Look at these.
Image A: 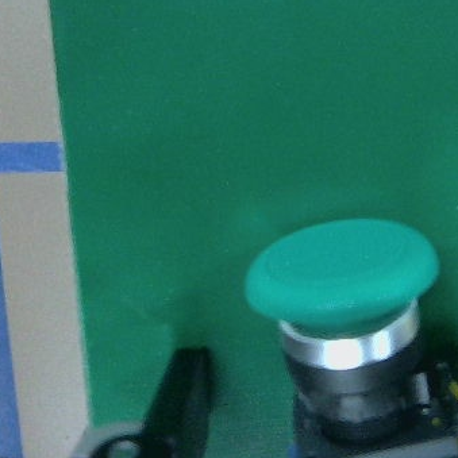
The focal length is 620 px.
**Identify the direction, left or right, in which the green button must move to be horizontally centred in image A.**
left

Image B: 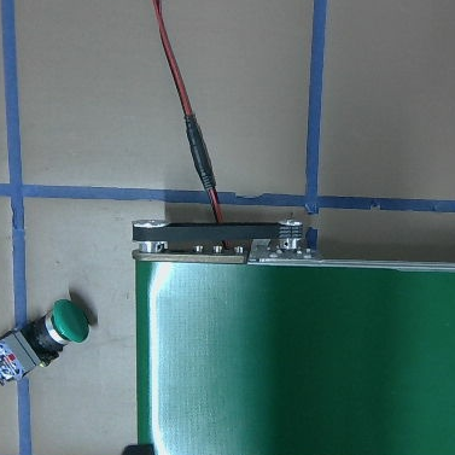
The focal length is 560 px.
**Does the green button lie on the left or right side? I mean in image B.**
left

